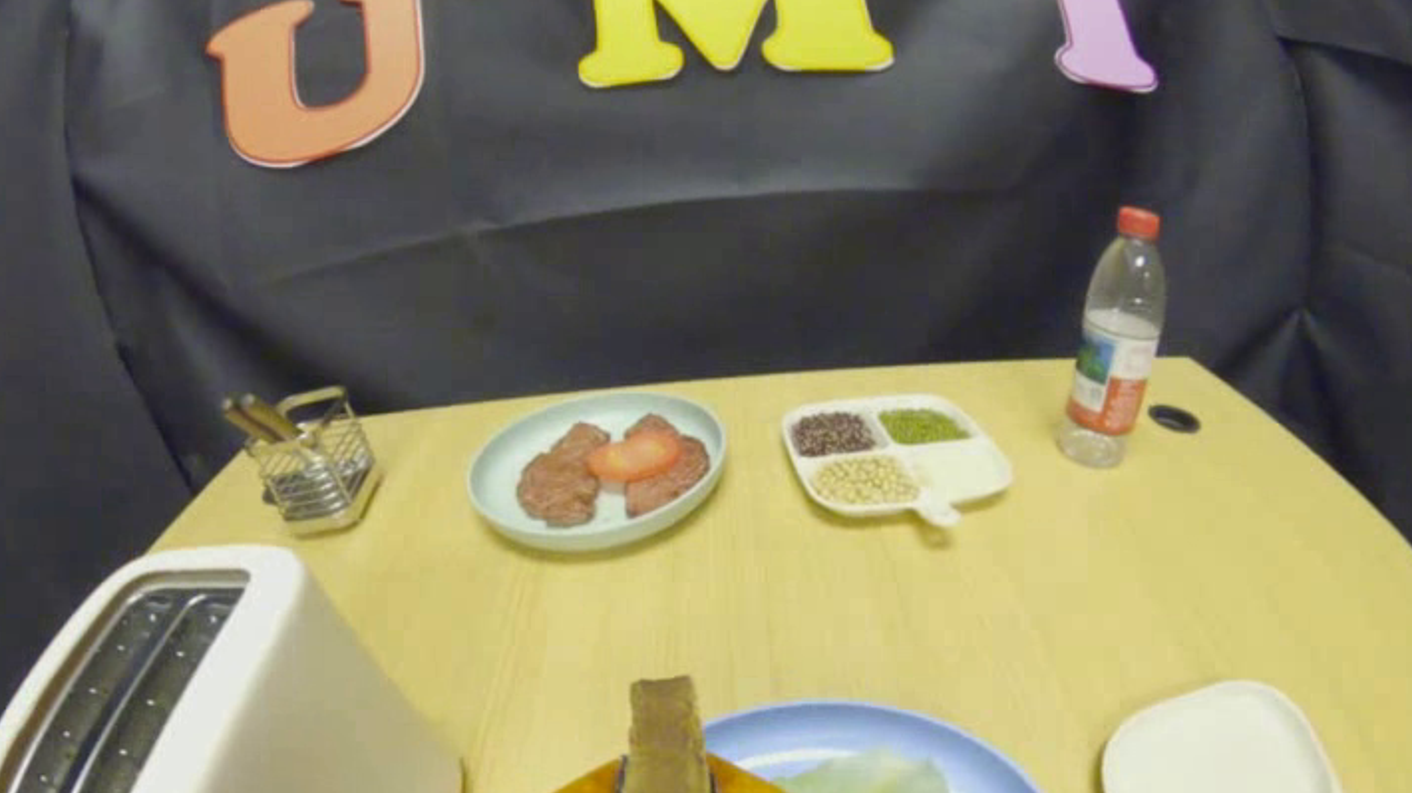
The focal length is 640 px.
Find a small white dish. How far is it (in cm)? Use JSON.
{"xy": [607, 408], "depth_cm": 56.8}
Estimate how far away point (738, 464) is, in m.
0.51
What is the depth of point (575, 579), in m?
0.40
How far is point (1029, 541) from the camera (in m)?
0.39
